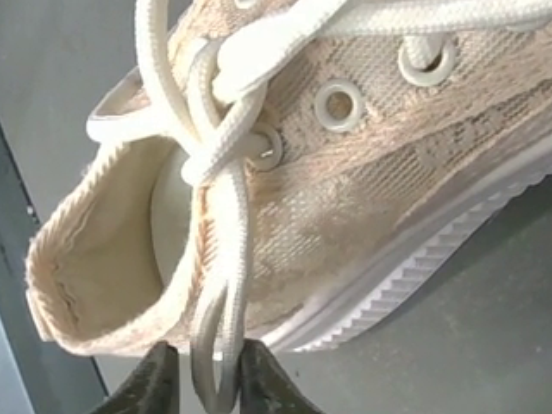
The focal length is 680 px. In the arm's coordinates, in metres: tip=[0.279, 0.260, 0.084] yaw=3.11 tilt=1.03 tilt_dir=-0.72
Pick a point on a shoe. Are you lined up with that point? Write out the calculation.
Shoe: at (435, 25)
Going straight down, the gripper lands at: (319, 320)
Offset right in the picture ≈ 0.052 m
Offset up in the picture ≈ 0.068 m
Picture right, in the arm's axes = (cos(yaw), sin(yaw)) = (cos(3.11), sin(3.11)) = (-1.000, 0.032)
Picture up, in the arm's axes = (-sin(yaw), cos(yaw)) = (-0.032, -1.000)
Move = offset right × picture right + offset up × picture up = 0.052 × (-1.000, 0.032) + 0.068 × (-0.032, -1.000) = (-0.054, -0.066) m
Target = tip + move = (0.279, 0.260) + (-0.054, -0.066) = (0.225, 0.194) m
Distance to move = √((-0.054)² + (-0.066)²) = 0.085 m
Lined up (within 0.02 m)? 0.085 ≥ 0.02, so no
